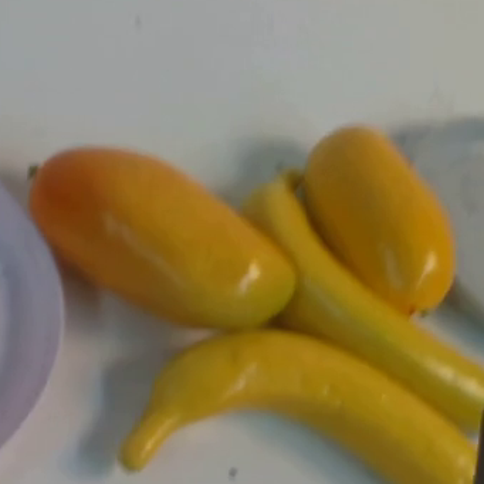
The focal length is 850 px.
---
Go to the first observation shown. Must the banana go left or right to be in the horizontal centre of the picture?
left

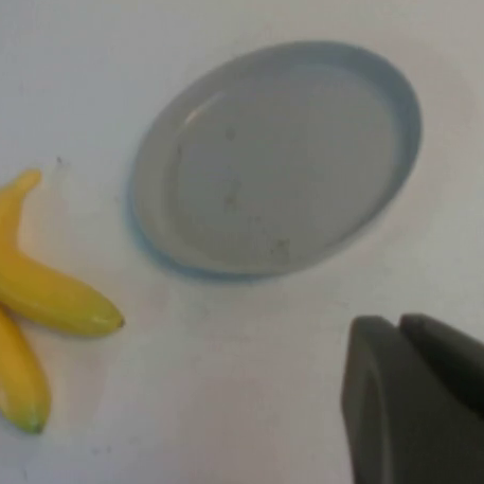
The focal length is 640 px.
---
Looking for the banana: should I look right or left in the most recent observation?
left

